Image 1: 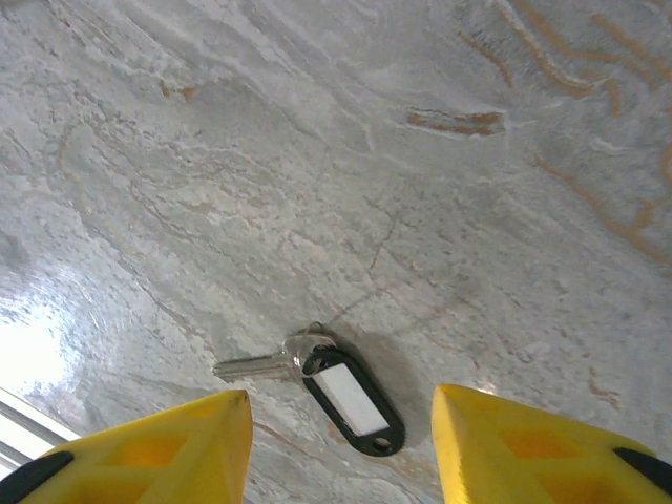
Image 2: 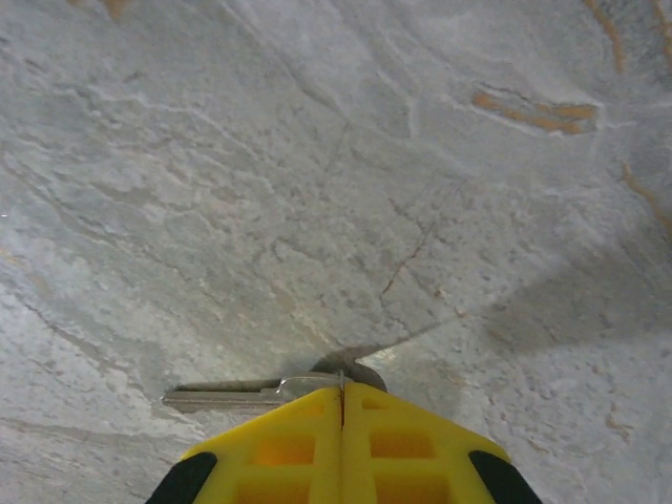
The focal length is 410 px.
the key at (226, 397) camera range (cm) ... 10.9
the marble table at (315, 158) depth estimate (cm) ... 8.1
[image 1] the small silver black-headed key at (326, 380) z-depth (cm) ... 14.3
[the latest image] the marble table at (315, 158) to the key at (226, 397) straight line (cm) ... 6.8
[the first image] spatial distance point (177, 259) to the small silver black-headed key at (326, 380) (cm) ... 6.7
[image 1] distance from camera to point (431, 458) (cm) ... 14.4
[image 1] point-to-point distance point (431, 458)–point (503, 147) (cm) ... 10.8
